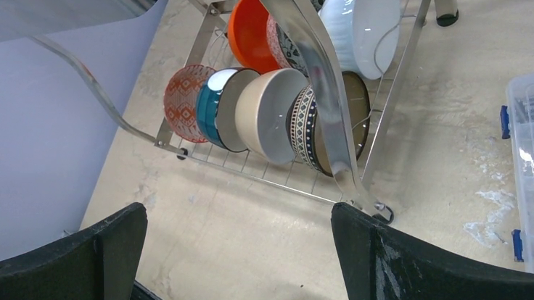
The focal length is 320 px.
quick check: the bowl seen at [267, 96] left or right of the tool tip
right
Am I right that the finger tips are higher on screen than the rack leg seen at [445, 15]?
no
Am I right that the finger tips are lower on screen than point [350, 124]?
yes
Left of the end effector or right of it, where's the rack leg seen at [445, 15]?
right
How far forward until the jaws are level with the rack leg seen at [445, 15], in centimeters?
30.8 cm
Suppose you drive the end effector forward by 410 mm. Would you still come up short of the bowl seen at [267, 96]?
no
